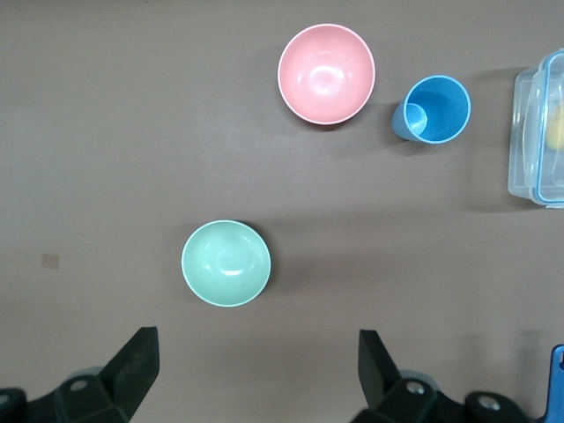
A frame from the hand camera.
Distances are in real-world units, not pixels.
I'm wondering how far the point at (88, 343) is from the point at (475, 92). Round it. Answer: 76 cm.
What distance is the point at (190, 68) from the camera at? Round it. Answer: 53 cm.
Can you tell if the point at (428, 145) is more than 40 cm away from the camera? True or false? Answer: True.
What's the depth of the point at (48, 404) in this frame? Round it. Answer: 10 cm.
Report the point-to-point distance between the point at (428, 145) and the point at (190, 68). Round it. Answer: 39 cm.
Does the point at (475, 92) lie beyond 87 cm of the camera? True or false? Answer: False.
